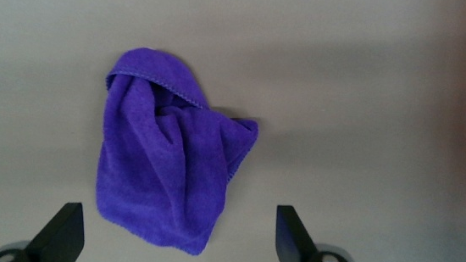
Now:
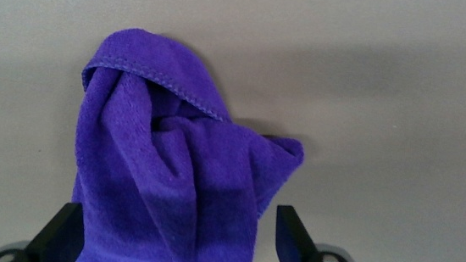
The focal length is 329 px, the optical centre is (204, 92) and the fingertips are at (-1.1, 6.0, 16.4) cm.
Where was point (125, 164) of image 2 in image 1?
[137, 138]
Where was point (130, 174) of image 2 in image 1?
[141, 145]
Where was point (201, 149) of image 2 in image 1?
[188, 127]
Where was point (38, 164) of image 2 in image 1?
[72, 142]
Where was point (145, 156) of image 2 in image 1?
[151, 131]
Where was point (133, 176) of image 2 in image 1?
[143, 146]
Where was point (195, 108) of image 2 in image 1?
[183, 100]
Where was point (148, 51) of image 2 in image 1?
[151, 62]
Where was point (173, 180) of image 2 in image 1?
[170, 146]
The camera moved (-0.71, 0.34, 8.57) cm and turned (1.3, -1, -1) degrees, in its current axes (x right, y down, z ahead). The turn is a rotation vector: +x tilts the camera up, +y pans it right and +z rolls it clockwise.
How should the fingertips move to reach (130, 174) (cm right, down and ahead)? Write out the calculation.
Same point in image 1: (141, 145)
Lens distortion: small
Without the rotation = (141, 145) rotated by (-1.3, 1, 1) degrees = (146, 151)
Parallax in y = 151 - 174 = -23 px
Pixels from centre = 151 - 92 = 59 px
Depth = (focal length · move down - pixels from centre · move ahead) / parallax = (329 · 0.34 - 59 · 8.57) / (-23) = (111.86 - 505.63) / (-23) = -393.77 / (-23) = 17.1 cm
Right of the camera = (x - centre x) · depth / focal length = (130 - 204) · 17.1 / 329 = -3.8 cm
Down from the camera = (y - centre y) · depth / focal length = (174 - 92) · 17.1 / 329 = 4.3 cm
Offset = (right, down, depth) - fingertips = (-3.8, 4.3, 17.1) - (-1.1, 6.0, 16.4) = (-2.7, -1.7, 0.7) cm
Would the fingertips close on that exact spot? maybe
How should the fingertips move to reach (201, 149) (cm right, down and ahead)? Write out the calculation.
Same point in image 1: (188, 127)
Lens distortion: small
Without the rotation = (188, 127) rotated by (-1.3, 1, 1) degrees = (193, 134)
Parallax in y = 134 - 149 = -15 px
Pixels from centre = 134 - 92 = 42 px
Depth = (focal length · move down - pixels from centre · move ahead) / parallax = (329 · 0.34 - 42 · 8.57) / (-15) = (111.86 - 359.94) / (-15) = -248.08 / (-15) = 16.5 cm
Right of the camera = (x - centre x) · depth / focal length = (201 - 204) · 16.5 / 329 = -0.2 cm
Down from the camera = (y - centre y) · depth / focal length = (149 - 92) · 16.5 / 329 = 2.9 cm
Offset = (right, down, depth) - fingertips = (-0.2, 2.9, 16.5) - (-1.1, 6.0, 16.4) = (0.9, -3.1, 0.1) cm
Would the fingertips close on that exact spot? no
